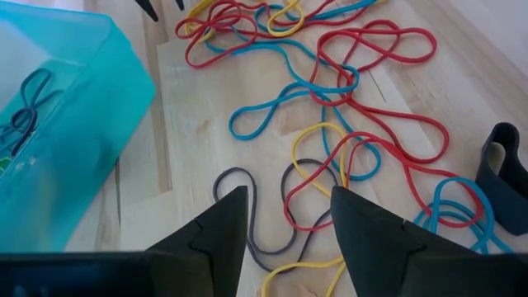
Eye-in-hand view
Question: How far do the fingertips need to slide left or right to match up with the mint-green bin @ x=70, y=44?
Answer: left 18.8 cm

